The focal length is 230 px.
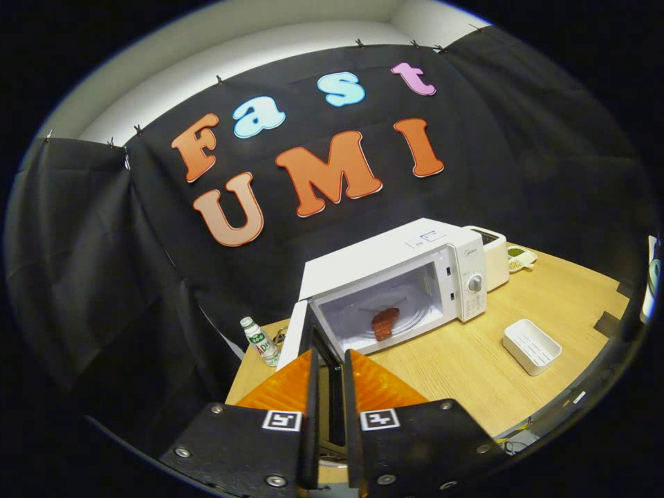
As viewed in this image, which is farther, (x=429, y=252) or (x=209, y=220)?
(x=209, y=220)

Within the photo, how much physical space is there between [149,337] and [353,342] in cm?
70.7

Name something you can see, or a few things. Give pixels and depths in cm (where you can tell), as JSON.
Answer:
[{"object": "food", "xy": [384, 323], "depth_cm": 52.4}, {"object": "tabletop", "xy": [474, 366], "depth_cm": 33.3}, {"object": "white tray", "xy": [532, 346]}, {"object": "open microwave door", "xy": [321, 353]}]

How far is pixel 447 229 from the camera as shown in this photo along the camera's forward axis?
510mm

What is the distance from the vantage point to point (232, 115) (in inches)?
28.49

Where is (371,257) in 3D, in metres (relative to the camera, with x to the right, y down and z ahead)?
(0.090, 0.022, 0.513)

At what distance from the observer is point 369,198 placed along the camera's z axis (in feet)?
2.731

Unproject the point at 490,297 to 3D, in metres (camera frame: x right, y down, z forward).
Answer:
(0.461, 0.156, 0.528)

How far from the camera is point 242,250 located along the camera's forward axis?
876mm

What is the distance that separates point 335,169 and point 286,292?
0.600m

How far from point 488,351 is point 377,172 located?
757 mm

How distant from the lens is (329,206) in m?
0.836

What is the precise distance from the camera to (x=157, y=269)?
724 millimetres

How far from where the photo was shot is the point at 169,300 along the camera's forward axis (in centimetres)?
72.7

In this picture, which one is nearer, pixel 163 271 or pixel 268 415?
pixel 268 415

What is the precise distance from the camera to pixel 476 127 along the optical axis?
0.750 m

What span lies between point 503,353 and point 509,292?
0.258m

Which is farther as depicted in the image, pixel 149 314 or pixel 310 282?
pixel 149 314
